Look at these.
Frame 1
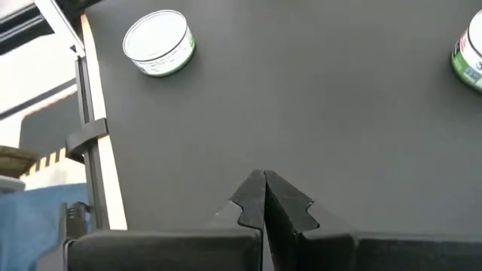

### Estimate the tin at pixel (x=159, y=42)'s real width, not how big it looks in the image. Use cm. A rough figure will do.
8

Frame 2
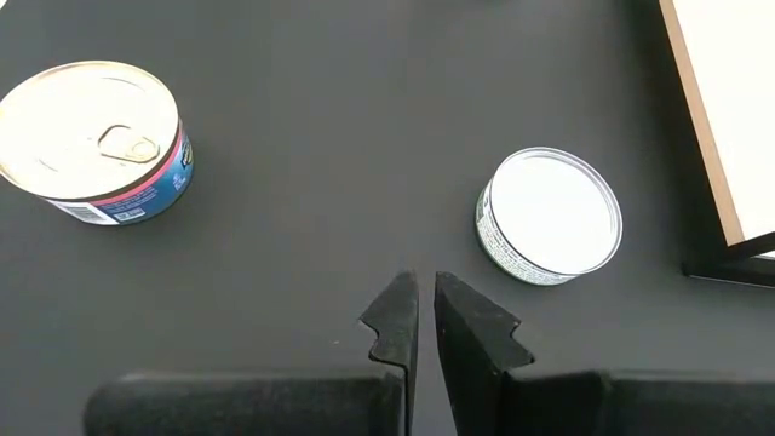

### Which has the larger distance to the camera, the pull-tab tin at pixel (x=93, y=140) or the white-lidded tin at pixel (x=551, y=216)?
white-lidded tin

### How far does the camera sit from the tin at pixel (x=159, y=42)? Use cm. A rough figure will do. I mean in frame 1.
29

